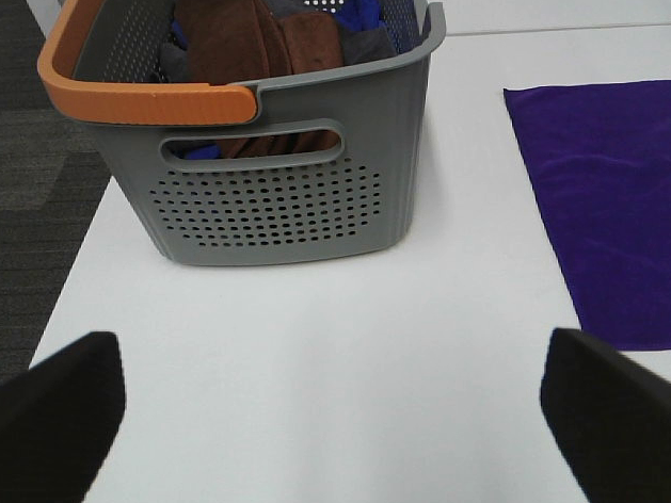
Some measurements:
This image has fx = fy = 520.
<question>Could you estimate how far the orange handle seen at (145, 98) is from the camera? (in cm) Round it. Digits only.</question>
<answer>32</answer>
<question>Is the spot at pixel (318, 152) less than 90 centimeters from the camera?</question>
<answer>Yes</answer>
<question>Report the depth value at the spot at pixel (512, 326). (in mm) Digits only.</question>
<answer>425</answer>
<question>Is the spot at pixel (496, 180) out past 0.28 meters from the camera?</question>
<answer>Yes</answer>
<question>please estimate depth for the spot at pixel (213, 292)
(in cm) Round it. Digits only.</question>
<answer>46</answer>
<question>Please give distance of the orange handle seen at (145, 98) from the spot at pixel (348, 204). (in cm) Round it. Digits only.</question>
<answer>17</answer>
